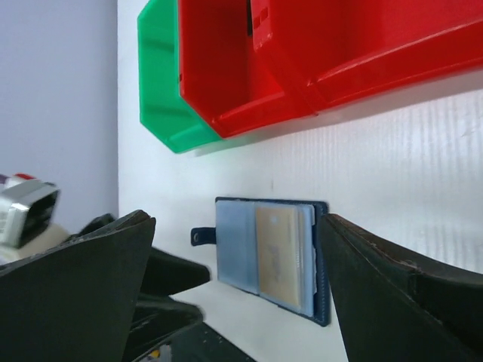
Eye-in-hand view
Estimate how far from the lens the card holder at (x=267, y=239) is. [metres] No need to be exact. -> 0.28
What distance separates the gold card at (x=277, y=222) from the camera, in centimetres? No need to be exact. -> 27
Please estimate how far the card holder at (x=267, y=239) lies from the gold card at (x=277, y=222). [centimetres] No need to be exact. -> 2
